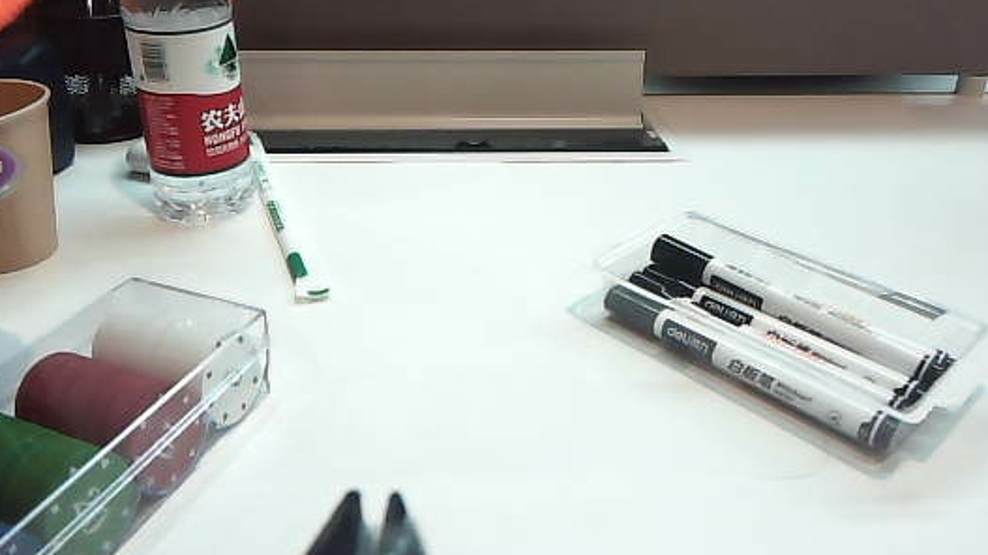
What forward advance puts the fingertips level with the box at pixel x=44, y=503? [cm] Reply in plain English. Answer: It's 12.2 cm.
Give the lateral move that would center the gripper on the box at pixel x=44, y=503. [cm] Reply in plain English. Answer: My estimate is 12.1 cm left.
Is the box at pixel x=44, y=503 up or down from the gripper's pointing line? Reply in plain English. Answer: You'd move down.
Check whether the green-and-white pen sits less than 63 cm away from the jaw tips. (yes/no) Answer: Yes.
